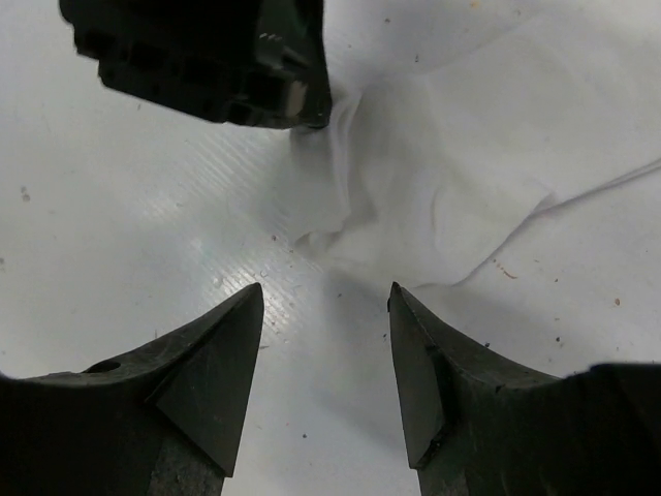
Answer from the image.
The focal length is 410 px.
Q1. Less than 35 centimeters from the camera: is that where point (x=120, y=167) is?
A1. Yes.

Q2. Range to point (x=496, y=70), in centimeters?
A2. 20.0 centimeters.

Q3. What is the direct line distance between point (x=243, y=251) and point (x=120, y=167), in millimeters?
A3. 88 millimeters.

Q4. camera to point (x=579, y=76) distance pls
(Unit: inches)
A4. 7.6 inches.

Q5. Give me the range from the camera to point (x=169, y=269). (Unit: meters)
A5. 0.218 meters.

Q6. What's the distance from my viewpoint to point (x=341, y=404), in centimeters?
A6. 19.9 centimeters.

